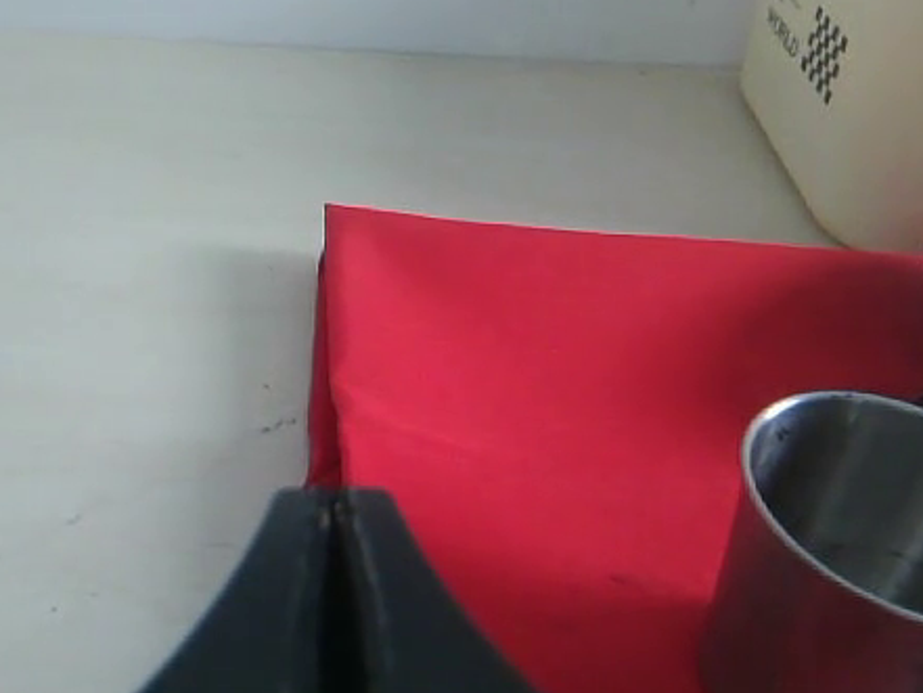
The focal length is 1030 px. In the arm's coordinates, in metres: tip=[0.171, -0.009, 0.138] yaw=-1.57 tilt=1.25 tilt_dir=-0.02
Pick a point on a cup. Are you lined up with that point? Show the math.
Cup: pixel (854, 589)
Spot straight below the gripper: below the image
Gap right in the image ≈ 0.121 m
Gap up in the image ≈ 0.065 m
Image right, in the arm's axes = (cos(yaw), sin(yaw)) = (cos(-1.57), sin(-1.57)) = (0.001, -1.000)
Image up, in the arm's axes = (-sin(yaw), cos(yaw)) = (1.000, 0.001)
Move = gap right × image right + gap up × image up = 0.121 × (0.001, -1.000) + 0.065 × (1.000, 0.001) = (0.065, -0.121) m
Goal = tip + move = (0.171, -0.009) + (0.065, -0.121) = (0.236, -0.130) m
Length of the move = √(0.065² + (-0.121)²) = 0.137 m
Lined up (within 0.02 m)? 0.137 ≥ 0.02, so no
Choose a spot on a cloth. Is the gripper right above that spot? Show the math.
Cloth: pixel (541, 356)
Spot straight below the gripper: below the image
Gap right in the image ≈ 0.092 m
Gap up in the image ≈ 0.224 m
Image right, in the arm's axes = (cos(yaw), sin(yaw)) = (cos(-1.57), sin(-1.57)) = (0.001, -1.000)
Image up, in the arm's axes = (-sin(yaw), cos(yaw)) = (1.000, 0.001)
Move = gap right × image right + gap up × image up = 0.092 × (0.001, -1.000) + 0.224 × (1.000, 0.001) = (0.224, -0.092) m
Goal = tip + move = (0.171, -0.009) + (0.224, -0.092) = (0.395, -0.101) m
Length of the move = √(0.224² + (-0.092)²) = 0.242 m
Lined up (within 0.02 m)? 0.242 ≥ 0.02, so no
